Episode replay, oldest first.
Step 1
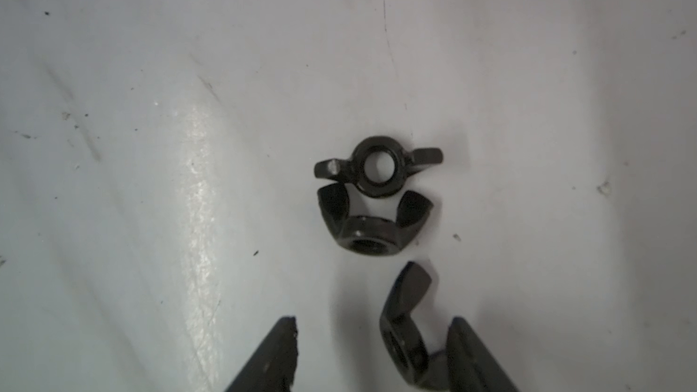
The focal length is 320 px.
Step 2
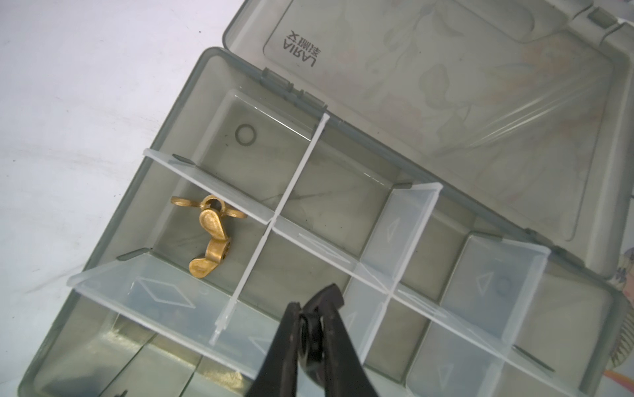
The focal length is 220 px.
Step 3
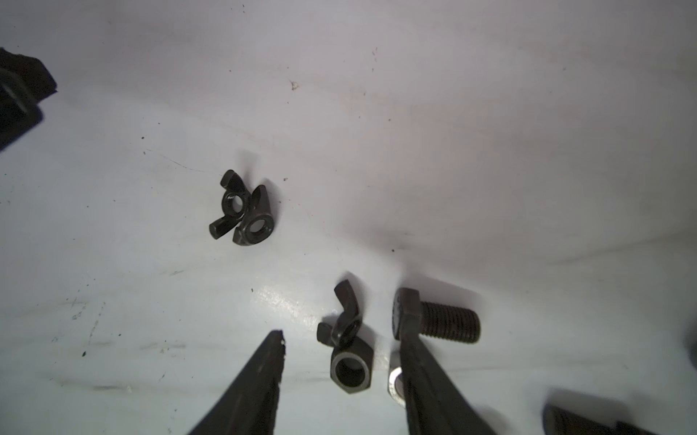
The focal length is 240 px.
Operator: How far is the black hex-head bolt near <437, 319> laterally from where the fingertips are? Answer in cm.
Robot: right: 4.7
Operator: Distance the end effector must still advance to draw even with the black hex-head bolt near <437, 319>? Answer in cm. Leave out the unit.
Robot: 2.3
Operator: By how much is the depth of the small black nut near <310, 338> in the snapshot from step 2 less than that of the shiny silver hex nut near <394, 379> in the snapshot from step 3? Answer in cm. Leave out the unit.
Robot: 5.5
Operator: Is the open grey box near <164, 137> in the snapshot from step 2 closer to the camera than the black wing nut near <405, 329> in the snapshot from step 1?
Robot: No.
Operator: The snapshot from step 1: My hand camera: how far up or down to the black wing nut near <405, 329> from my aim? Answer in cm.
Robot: up: 0.1
